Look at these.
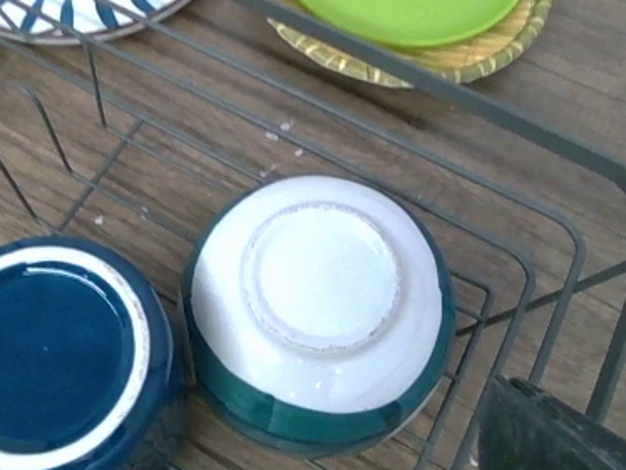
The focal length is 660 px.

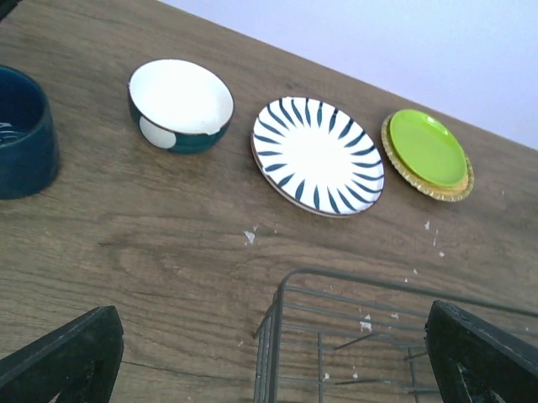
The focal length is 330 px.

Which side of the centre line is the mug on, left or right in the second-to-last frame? left
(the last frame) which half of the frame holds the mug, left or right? left
